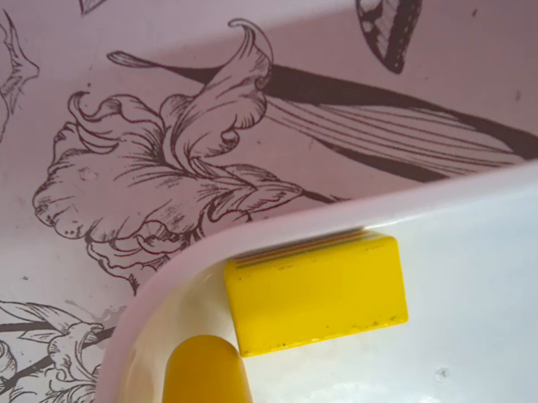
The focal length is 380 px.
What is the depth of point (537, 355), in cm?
15.9
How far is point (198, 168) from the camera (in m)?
0.150
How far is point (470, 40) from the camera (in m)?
0.141
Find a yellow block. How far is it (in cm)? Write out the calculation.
Pixel: (319, 289)
Edges: (231, 309), (401, 272)
Span in pixels = sqrt((401 - 231)^2 + (309 - 272)^2) = 174 px
Actual span ≈ 5.7 cm
Depth = focal length * actual span / span in pixels = 380 * 5.7 / 174 = 12.4 cm
